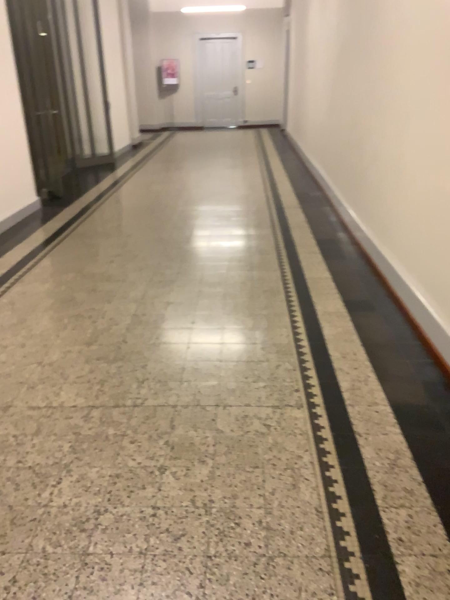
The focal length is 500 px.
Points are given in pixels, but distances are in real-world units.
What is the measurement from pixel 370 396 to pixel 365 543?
849mm

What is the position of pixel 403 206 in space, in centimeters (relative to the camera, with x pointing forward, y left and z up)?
(358, -128, 62)

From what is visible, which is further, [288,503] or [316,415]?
[316,415]

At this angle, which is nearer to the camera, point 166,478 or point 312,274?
point 166,478

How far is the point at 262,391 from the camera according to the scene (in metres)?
2.46

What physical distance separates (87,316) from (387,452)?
80.5 inches

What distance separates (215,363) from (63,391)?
789mm

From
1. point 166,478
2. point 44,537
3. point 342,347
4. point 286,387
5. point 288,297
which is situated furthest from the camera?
point 288,297

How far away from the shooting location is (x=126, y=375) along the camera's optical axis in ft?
8.57

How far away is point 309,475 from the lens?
194cm

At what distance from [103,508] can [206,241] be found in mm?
3119

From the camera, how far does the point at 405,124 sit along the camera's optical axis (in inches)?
141

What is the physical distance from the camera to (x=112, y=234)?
194 inches

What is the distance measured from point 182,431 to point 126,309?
1.35 m

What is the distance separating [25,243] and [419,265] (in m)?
3.44

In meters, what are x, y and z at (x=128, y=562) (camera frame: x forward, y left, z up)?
(1.60, 0.30, -0.86)

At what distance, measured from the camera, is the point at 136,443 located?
212 centimetres

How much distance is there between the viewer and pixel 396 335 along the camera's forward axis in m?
2.94

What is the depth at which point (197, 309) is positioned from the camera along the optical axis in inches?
131

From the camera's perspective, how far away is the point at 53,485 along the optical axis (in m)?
1.92

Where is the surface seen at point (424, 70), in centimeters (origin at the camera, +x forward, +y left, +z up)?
(323, -129, 144)

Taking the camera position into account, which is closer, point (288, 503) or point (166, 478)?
point (288, 503)

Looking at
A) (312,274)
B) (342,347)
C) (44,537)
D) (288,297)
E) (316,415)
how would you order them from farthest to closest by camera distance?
(312,274) > (288,297) > (342,347) > (316,415) > (44,537)
